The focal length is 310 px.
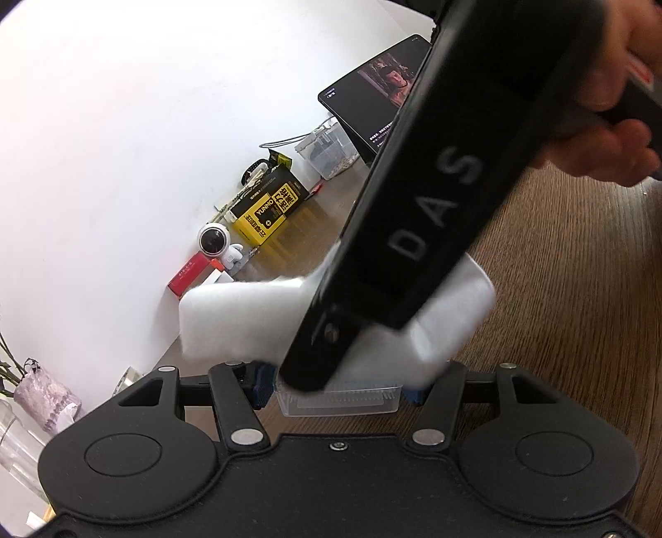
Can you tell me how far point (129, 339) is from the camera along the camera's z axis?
0.587m

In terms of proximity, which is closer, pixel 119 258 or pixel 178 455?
pixel 178 455

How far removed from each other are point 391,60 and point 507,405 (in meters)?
0.649

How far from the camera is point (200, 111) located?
26.66 inches

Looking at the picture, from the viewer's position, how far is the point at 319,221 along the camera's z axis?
51.8 centimetres

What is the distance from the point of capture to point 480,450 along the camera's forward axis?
5.3 cm

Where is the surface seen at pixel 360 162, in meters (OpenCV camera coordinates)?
(0.047, -0.259, 0.680)

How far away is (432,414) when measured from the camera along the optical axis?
70mm

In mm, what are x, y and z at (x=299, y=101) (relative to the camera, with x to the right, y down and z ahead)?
(-128, -536, 846)

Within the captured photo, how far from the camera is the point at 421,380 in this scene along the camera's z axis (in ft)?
0.317

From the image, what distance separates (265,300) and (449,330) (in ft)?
0.216

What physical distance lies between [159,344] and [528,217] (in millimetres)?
746

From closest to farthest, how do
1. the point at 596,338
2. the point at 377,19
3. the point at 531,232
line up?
1. the point at 596,338
2. the point at 531,232
3. the point at 377,19

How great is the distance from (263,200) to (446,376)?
27.09 inches

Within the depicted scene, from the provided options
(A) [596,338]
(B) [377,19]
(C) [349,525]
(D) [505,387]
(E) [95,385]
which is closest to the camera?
(C) [349,525]

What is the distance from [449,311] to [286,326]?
2.26 inches

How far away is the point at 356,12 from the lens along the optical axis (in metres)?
0.974

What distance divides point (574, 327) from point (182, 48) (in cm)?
101.0

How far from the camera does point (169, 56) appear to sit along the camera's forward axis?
0.599 meters

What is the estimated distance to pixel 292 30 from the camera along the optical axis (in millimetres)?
812

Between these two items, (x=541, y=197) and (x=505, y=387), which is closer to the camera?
(x=505, y=387)

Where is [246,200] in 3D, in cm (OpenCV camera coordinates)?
(-22.3, -17.3, 68.8)

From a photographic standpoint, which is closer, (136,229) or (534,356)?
(534,356)
